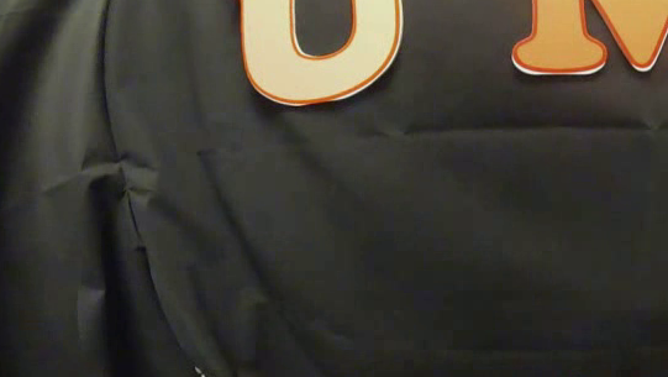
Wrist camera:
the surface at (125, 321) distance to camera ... 727 mm
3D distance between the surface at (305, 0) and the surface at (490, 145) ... 407 mm
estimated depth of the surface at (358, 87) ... 596 mm
